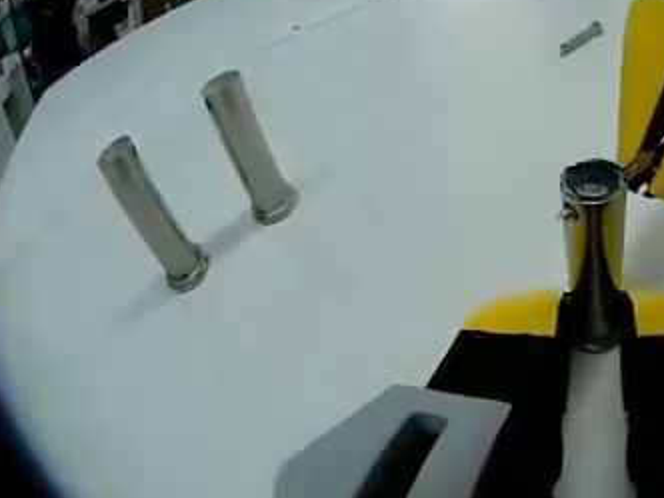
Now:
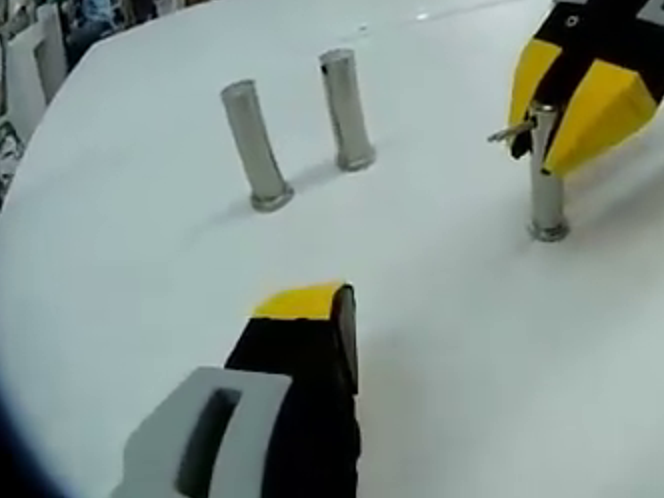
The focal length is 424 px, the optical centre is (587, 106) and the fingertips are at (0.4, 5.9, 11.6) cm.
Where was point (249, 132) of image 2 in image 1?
[137, 200]
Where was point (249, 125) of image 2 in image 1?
[134, 191]
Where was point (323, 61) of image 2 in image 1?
[204, 94]
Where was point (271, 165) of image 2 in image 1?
[172, 233]
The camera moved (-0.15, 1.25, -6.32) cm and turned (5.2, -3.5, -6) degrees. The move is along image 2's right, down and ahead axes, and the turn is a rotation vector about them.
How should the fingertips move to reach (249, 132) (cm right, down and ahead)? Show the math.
In image 1: (137, 200)
Lens distortion: too large to triangulate
Estimated depth ≈ 15.2 cm
Right of the camera ≈ -15.9 cm
Down from the camera ≈ 1.3 cm
Offset = (right, down, depth) - fingertips = (-15.9, 1.3, 15.2) - (0.4, 5.9, 11.6) = (-16.3, -4.6, 3.6) cm
Would closing now pinch that exact spot? no
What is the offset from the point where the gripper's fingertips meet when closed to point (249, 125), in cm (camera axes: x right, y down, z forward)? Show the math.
In image 1: (134, 191)
Lens distortion: too large to triangulate
Estimated depth ≈ 15.1 cm
Right of the camera ≈ -15.8 cm
Down from the camera ≈ 0.9 cm
Offset = (right, down, depth) - fingertips = (-15.8, 0.9, 15.1) - (0.4, 5.9, 11.6) = (-16.2, -5.0, 3.5) cm
Would closing now pinch that exact spot? no
